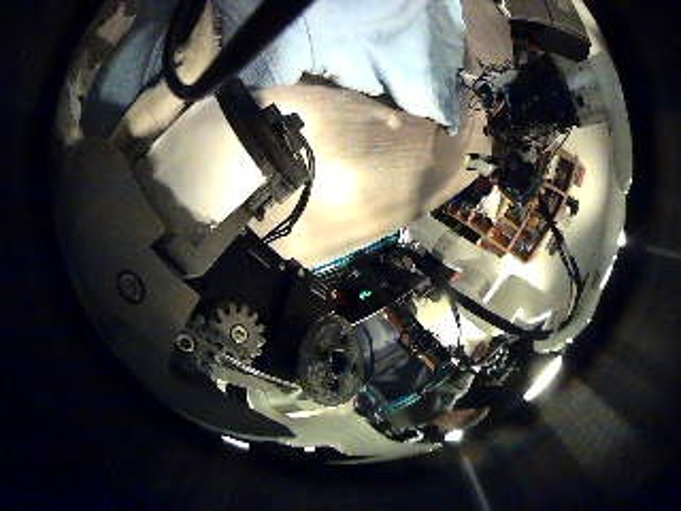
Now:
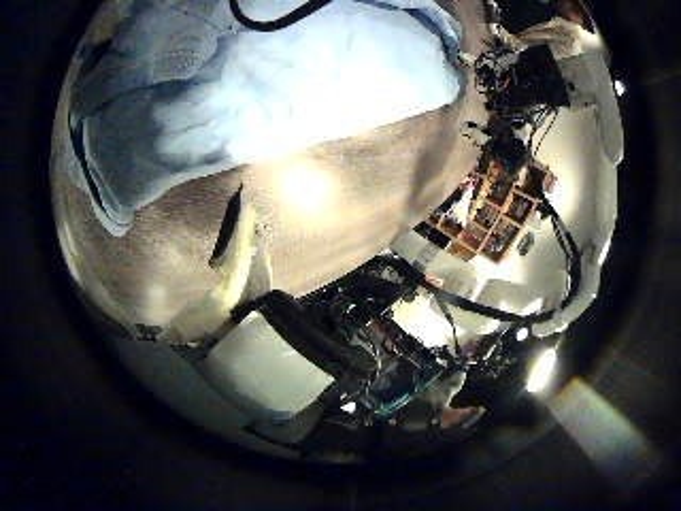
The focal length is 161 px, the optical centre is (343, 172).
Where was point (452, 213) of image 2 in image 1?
[482, 209]
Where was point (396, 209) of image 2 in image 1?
[405, 186]
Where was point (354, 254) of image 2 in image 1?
[361, 228]
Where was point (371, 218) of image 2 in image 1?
[376, 191]
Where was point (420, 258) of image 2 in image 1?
[438, 245]
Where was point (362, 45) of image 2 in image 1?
[345, 31]
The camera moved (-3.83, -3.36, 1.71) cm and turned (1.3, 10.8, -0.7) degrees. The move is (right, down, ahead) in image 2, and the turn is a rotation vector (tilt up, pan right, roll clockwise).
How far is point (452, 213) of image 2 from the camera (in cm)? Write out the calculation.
In image 1: (482, 209)
Lens distortion: too large to triangulate
Estimated depth: about 142.8 cm
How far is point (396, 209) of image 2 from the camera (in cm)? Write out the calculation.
In image 1: (405, 186)
Lens distortion: small
With the camera's turn undone = (405, 186) rotated by (-1.3, -10.8, 0.7) degrees = (372, 189)
Disparity in x = 372 - 396 = -24 px
Pixels from centre = 372 - 343 = 29 px
Depth = (focal length * move right - pixels from centre * move ahead) / disparity = (161 * (-3.83) - 29 * 1.71) / (-24) = (-616.63 - 49.59) / (-24) = -666.22 / (-24) = 27.8 cm
